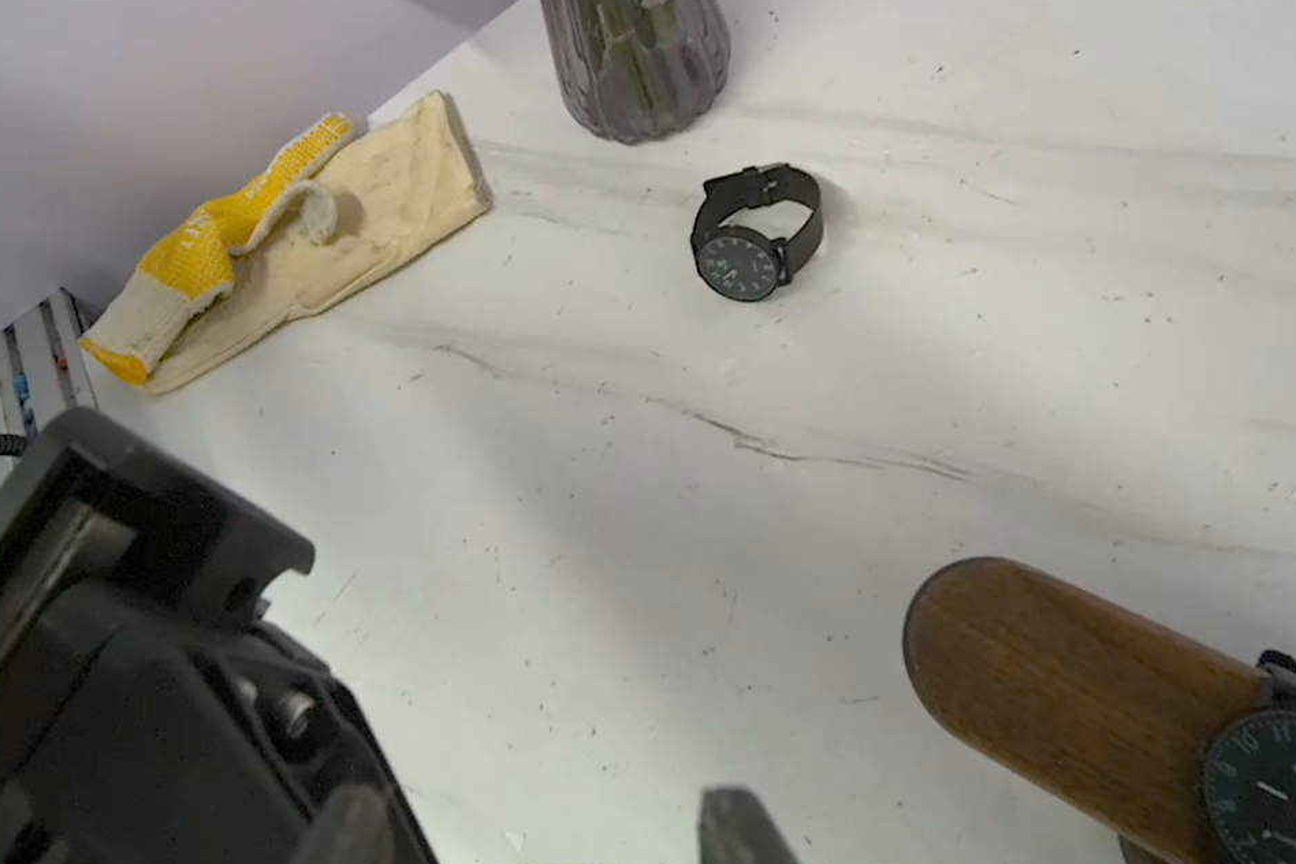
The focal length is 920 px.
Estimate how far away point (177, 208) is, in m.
0.657
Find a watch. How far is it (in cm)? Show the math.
Location: (745, 263)
Opposite edges: (751, 168), (763, 299)
Size in the image = sqrt((763 - 751)^2 + (299 - 168)^2) = 132 px
Actual size ≈ 6.8 cm
Distance from the camera = focal length * actual size / size in the image = 920 * 6.8 / 132 = 47.4 cm
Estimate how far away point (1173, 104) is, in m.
0.431
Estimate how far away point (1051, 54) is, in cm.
47.4
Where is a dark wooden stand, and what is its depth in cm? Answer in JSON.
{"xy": [1046, 673], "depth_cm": 24.3}
